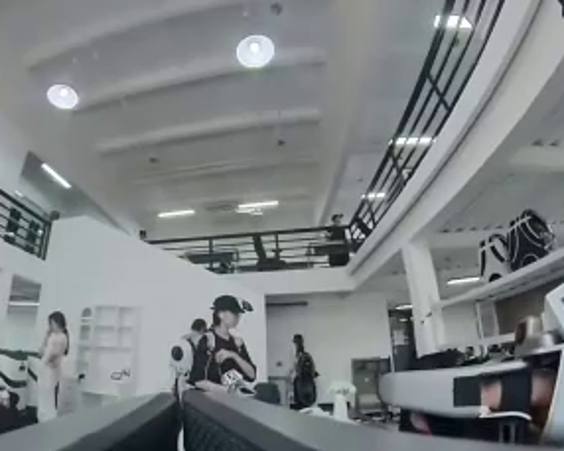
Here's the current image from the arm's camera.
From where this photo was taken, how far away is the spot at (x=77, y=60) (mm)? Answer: approximately 3974 millimetres
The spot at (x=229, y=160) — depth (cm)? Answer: approximately 703.7 centimetres
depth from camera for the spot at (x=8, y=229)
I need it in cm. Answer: approximately 361.0 centimetres
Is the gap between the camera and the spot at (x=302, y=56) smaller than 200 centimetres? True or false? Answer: false
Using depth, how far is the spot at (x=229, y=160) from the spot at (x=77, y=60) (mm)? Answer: approximately 4019 millimetres
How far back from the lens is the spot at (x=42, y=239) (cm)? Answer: approximately 428.6 centimetres
